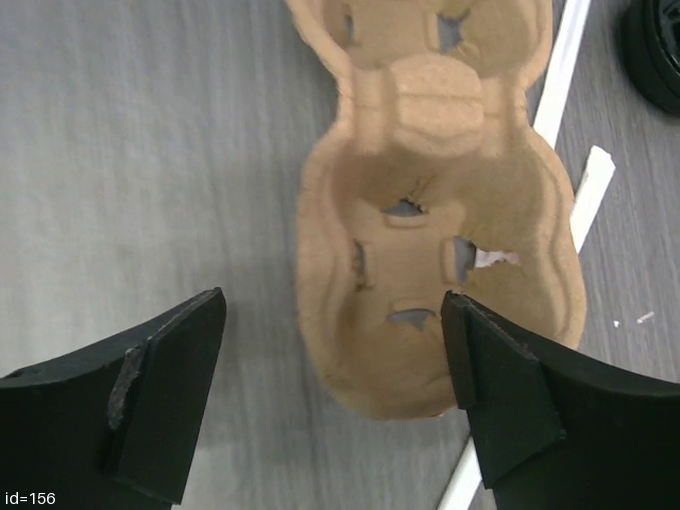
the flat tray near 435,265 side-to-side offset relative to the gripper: right 4.4 cm
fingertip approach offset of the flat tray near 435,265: 3.0 cm
